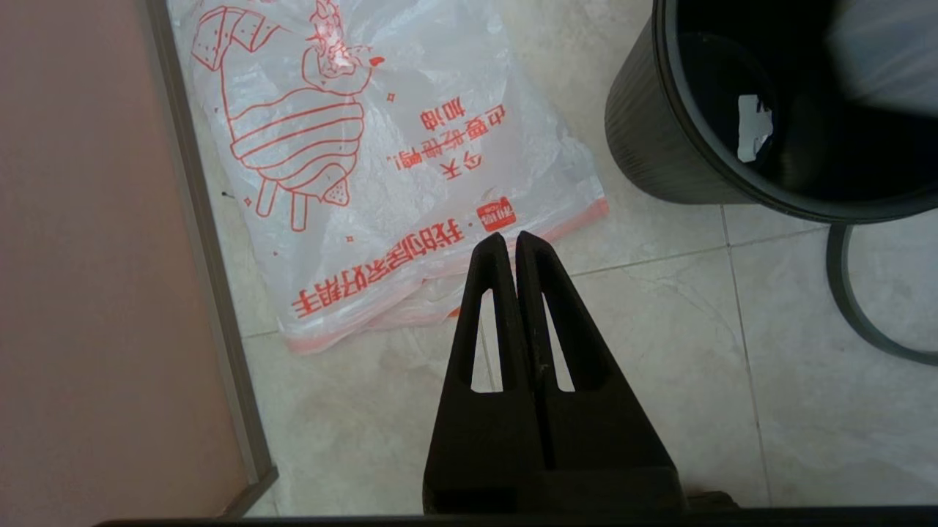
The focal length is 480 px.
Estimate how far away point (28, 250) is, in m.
0.374
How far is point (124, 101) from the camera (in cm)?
48.2
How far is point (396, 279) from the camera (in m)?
0.536
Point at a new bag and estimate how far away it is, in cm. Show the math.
Position in the image: (366, 184)
Edges: (226, 191), (523, 74)
Size in the image = sqrt((523 - 226)**2 + (191 - 74)**2) = 319 px
True size ~ 33.4 cm
Distance from the camera = focal length * true size / size in the image = 480 * 33.4 / 319 = 50.3 cm
